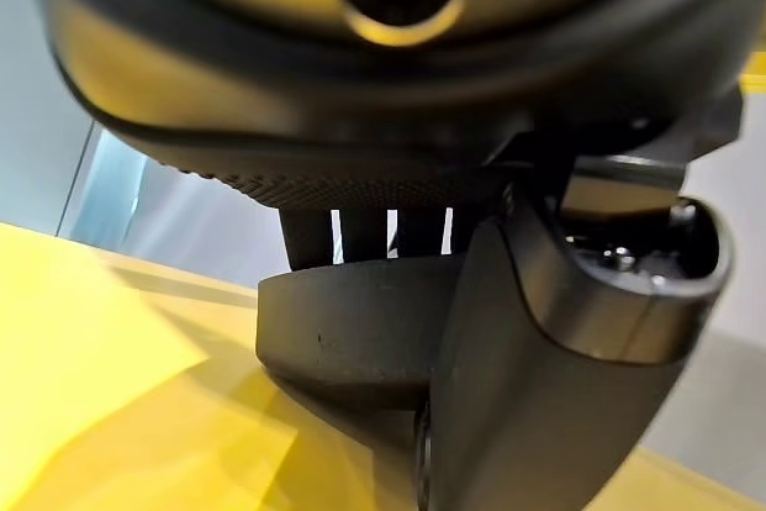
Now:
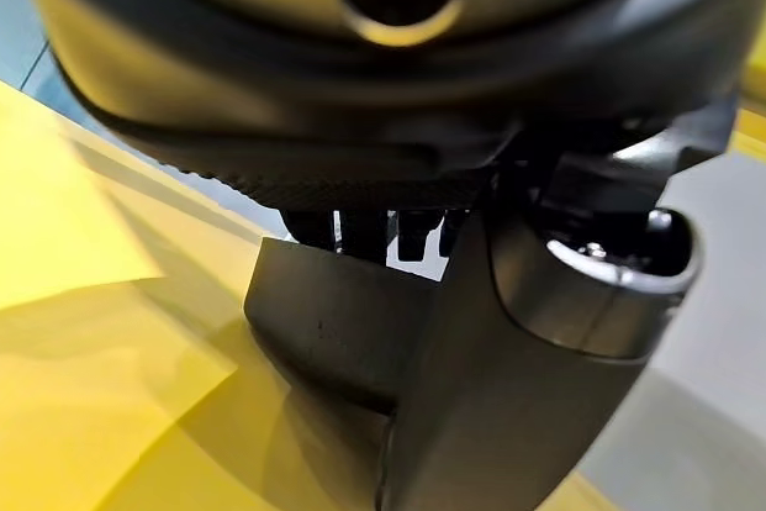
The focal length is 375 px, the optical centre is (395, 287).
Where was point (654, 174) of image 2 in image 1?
on the gripper
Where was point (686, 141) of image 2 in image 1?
on the gripper
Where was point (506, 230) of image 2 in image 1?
on the gripper
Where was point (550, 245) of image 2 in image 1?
moved
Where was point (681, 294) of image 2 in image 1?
on the gripper
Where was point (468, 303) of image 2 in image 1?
on the gripper
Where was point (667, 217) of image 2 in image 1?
on the gripper
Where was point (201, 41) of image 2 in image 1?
on the gripper
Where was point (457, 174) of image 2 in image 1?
on the gripper
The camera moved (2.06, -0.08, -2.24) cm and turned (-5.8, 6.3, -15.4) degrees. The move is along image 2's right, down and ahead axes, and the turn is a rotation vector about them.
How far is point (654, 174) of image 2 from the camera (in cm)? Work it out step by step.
Same point in image 1: it moves with the camera, so can't triangulate
Depth by eye ≈ 5.3 cm
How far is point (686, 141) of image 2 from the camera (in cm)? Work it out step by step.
Same point in image 1: it moves with the camera, so can't triangulate
Depth by eye ≈ 5.2 cm
